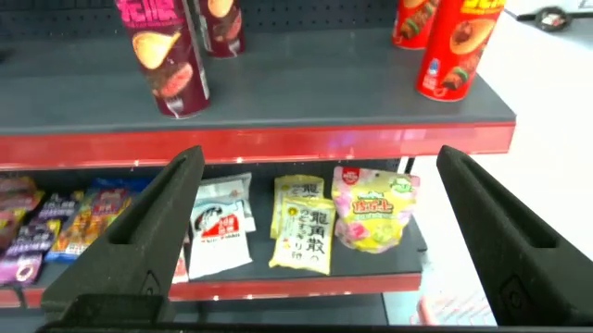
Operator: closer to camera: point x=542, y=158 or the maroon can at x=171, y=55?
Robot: The maroon can at x=171, y=55 is in front.
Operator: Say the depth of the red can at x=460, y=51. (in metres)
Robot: Depth: 0.341 m.
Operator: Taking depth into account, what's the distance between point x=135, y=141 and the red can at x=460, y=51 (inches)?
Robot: Estimated: 15.1 in.
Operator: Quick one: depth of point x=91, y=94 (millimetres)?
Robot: Point x=91, y=94 sits about 416 mm away.
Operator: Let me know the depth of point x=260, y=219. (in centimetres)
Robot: Approximately 75.9 cm.
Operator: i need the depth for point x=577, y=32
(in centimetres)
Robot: I'd estimate 232.3 cm.
